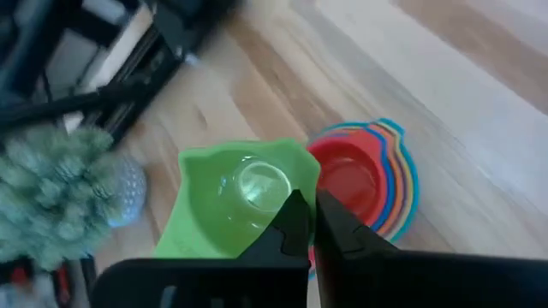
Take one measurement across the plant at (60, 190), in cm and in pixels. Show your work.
Actual size ~ 14.6 cm
Edges: (60, 130), (60, 262)
Apparent size = 262 - 130 = 132 px
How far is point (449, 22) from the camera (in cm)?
21.4
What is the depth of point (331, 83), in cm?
25.9
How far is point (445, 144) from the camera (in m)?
0.203
